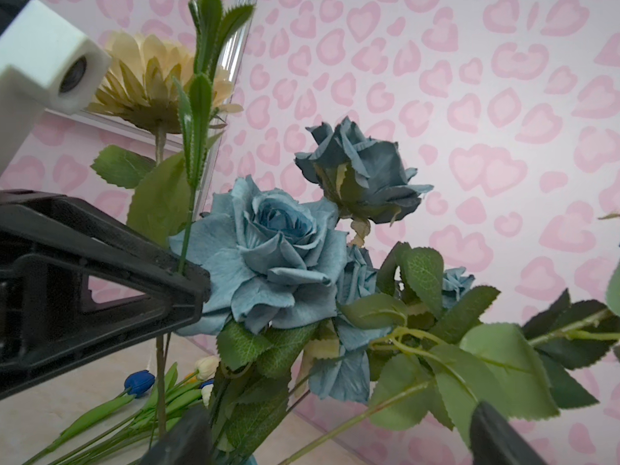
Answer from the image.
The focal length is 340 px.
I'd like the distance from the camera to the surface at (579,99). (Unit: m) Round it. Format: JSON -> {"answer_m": 0.48}
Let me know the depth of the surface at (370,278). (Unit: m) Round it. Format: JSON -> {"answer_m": 0.22}
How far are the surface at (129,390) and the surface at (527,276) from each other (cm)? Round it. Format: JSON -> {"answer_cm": 64}
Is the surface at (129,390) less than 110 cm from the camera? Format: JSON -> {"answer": true}
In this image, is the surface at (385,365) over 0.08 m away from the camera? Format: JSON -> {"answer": true}
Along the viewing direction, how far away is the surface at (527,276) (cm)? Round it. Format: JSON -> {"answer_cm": 50}
